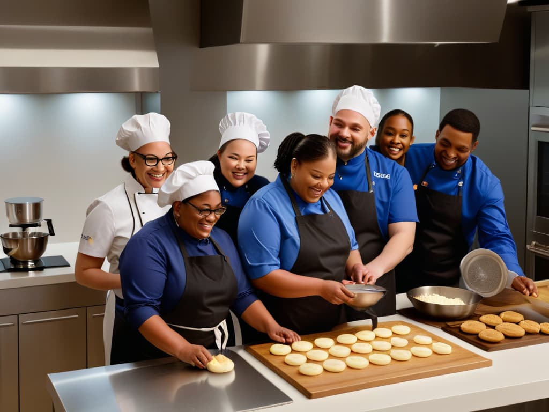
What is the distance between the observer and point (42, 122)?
359cm

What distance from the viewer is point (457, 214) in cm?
288

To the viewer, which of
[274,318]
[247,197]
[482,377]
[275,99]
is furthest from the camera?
[275,99]

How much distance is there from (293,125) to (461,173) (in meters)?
1.45

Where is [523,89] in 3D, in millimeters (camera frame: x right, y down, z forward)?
(1444, -673, 3891)

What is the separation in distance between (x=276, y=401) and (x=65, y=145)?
7.95 feet

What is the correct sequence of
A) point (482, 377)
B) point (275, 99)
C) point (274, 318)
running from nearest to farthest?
point (482, 377)
point (274, 318)
point (275, 99)

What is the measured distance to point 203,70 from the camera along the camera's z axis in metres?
3.43

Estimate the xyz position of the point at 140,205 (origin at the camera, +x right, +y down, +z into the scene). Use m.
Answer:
(-0.49, 0.00, 2.45)

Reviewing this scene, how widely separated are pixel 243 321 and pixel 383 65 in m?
2.10

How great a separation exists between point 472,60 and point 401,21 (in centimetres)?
136

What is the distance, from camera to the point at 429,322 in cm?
228

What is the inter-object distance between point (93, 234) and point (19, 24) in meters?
1.38

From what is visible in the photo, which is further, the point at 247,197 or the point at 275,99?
the point at 275,99

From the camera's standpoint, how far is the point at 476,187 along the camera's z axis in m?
2.84

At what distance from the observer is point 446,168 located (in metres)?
2.86

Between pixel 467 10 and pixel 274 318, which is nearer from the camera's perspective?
pixel 274 318

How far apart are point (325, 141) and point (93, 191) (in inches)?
78.8

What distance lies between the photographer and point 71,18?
3301 millimetres

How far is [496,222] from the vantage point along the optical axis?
2.77m

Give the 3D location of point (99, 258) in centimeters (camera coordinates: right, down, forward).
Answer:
(-63, 19, 241)

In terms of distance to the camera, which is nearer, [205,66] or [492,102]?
[205,66]

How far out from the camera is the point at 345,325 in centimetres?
226
